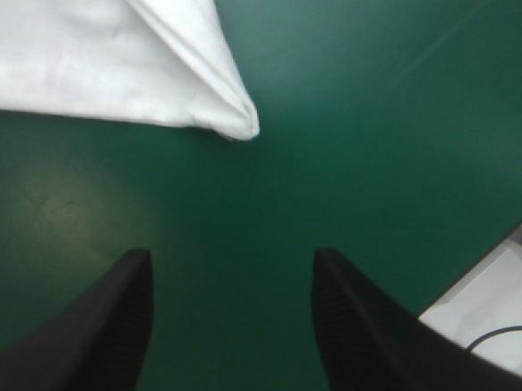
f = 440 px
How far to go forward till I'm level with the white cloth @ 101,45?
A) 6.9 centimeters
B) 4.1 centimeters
A
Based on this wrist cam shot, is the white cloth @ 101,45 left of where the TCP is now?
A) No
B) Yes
B
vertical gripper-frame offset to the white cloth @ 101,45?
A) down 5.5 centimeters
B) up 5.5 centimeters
B
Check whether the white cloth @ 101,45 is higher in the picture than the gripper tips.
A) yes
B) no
A
